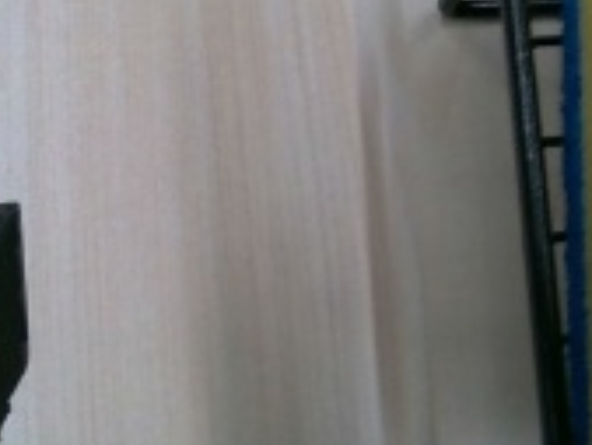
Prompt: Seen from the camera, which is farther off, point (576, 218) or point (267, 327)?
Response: point (267, 327)

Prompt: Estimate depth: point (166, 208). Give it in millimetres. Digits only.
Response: 166

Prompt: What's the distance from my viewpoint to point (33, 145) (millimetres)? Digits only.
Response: 164

